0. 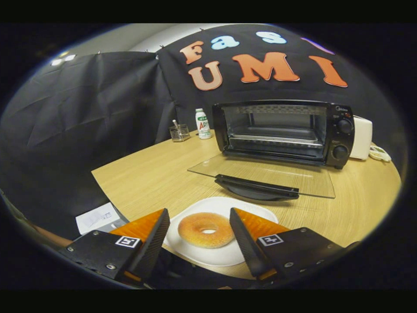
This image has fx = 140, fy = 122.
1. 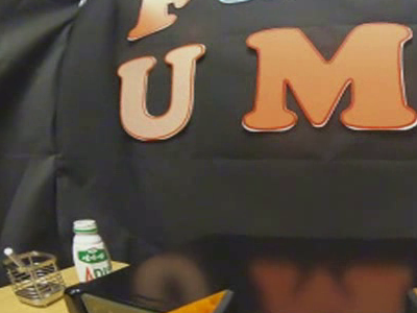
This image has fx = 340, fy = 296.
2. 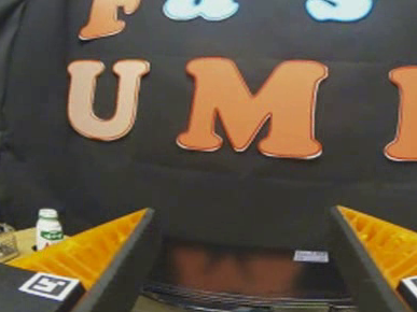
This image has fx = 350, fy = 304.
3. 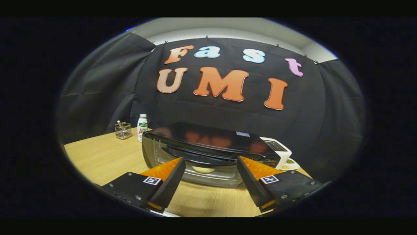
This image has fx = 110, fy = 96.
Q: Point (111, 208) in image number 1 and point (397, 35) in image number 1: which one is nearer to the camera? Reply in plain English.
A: Point (397, 35) in image number 1, by the look of it.
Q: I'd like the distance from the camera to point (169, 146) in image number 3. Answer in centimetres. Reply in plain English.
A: About 24.3 centimeters.
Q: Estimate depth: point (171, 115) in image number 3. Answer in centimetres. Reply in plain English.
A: Looks like 96.0 centimeters.
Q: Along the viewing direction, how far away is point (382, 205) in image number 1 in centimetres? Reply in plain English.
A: I'd say 67.1 centimeters.
